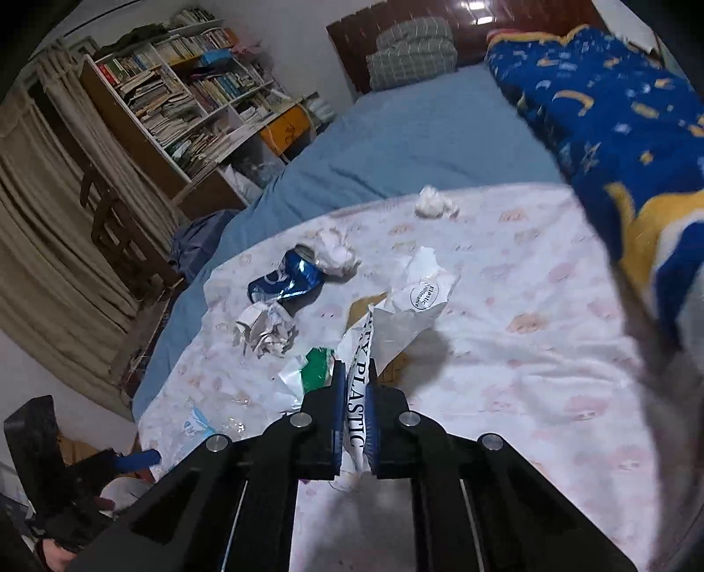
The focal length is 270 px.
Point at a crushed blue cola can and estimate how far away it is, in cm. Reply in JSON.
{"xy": [297, 275], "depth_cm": 31.1}
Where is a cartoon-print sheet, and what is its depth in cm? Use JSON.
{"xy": [529, 356], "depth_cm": 16.8}
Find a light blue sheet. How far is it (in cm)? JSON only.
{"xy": [445, 132], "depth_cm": 47.9}
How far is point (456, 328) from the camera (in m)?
0.211
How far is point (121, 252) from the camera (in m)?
0.852
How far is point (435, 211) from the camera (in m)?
0.310
